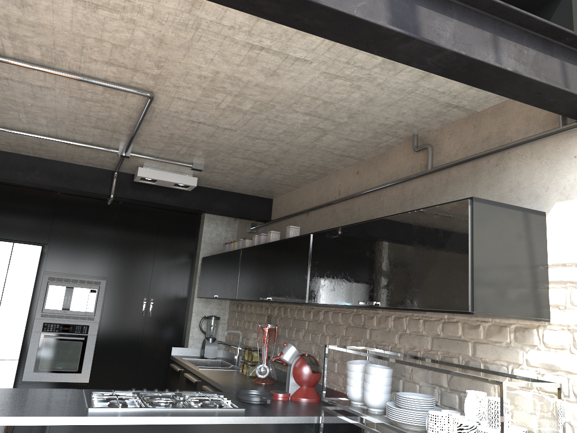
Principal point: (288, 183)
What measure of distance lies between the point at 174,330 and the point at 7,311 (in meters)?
1.59

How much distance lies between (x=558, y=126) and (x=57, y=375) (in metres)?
4.74

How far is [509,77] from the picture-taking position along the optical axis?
1.61 meters

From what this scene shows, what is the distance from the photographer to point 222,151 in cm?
341

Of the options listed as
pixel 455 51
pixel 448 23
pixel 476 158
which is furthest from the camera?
pixel 476 158

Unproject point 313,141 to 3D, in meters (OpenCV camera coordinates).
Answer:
(0.15, -0.26, 3.05)

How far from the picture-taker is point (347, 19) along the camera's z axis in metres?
1.37

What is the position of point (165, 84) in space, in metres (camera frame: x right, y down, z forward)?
(-0.60, -0.48, 2.42)

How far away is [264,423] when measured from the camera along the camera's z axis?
2577 mm

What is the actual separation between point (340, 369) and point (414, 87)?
1.86m

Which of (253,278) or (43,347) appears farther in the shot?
(43,347)

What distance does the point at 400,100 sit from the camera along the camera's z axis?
2.37 meters

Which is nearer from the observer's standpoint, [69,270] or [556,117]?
[556,117]

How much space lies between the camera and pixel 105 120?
3.00 m

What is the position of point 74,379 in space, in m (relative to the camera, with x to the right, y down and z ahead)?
(-2.06, 1.88, 4.79)

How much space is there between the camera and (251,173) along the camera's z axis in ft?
12.8

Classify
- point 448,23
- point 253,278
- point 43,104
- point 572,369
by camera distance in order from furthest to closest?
1. point 253,278
2. point 43,104
3. point 572,369
4. point 448,23

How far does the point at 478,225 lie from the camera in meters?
1.81

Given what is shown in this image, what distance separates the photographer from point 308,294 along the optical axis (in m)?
2.88

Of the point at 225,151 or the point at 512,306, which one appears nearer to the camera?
the point at 512,306

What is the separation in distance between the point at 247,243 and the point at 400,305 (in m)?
2.34

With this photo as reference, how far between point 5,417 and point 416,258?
1869 millimetres

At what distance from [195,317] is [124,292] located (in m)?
0.77
